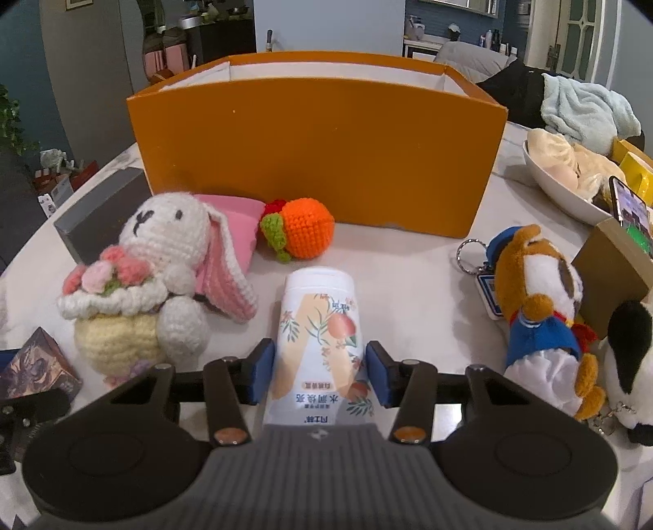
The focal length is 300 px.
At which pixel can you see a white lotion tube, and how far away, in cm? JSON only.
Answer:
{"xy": [320, 342], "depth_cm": 12.8}

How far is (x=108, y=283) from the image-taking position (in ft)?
0.367

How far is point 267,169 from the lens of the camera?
0.726 feet

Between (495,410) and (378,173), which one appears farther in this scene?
(378,173)

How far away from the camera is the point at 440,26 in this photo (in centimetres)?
156.3

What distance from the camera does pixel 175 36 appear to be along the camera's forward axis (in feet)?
6.105

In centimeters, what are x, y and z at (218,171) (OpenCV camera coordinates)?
(-8.5, -8.4, 22.9)

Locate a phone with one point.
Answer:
[630,212]

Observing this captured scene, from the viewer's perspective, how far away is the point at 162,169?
0.234 m

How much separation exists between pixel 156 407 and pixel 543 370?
0.157 meters

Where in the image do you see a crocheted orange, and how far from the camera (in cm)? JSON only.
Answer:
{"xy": [302, 232], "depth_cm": 19.7}

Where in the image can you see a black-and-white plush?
(628,367)

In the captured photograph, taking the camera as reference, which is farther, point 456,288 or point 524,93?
point 524,93

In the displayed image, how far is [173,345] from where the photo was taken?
125 millimetres

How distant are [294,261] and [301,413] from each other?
128 millimetres

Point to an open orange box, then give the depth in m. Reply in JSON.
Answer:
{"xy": [318, 151], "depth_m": 0.203}

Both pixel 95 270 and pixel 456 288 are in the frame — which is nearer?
pixel 95 270

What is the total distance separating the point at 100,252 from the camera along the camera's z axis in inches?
6.51

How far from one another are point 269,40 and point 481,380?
199.5cm

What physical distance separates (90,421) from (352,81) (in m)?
0.204

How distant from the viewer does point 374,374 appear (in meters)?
0.115

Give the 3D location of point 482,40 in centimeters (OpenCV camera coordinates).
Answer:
(119.1, -175.5, 154.5)

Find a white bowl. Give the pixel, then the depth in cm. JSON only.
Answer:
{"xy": [567, 191], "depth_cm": 23.4}
